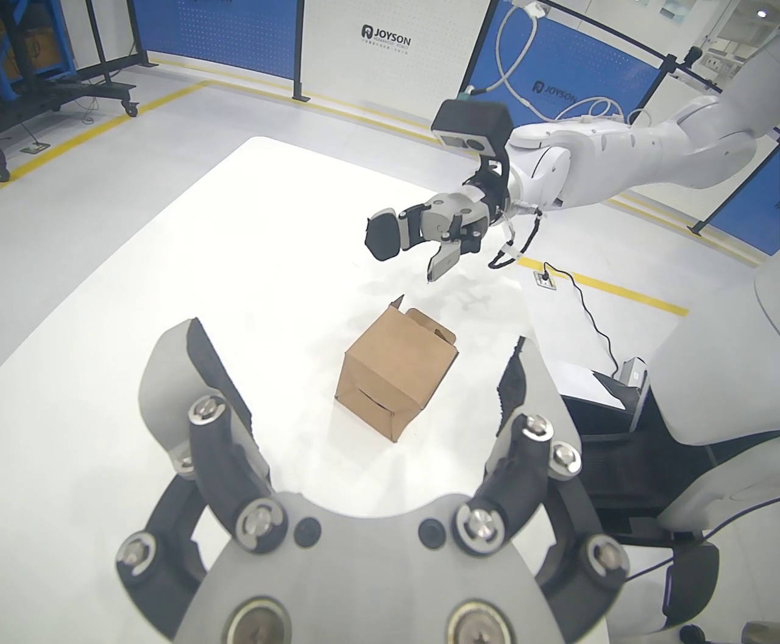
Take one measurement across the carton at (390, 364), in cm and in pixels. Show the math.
Actual size ≈ 7.7 cm
Endpoints: (356, 340), (432, 394)
Size in pixels = √((432 − 356)² + (394 − 340)²) = 93 px
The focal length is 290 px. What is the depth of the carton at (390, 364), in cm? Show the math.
Depth = focal length × actual size / size in pixels = 290 × 7.7 / 93 = 24.0 cm
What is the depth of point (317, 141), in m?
2.177
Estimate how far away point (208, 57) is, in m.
2.488
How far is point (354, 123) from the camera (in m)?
2.577
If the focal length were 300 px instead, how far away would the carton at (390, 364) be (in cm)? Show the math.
Depth = focal length × actual size / size in pixels = 300 × 7.7 / 93 = 24.8 cm
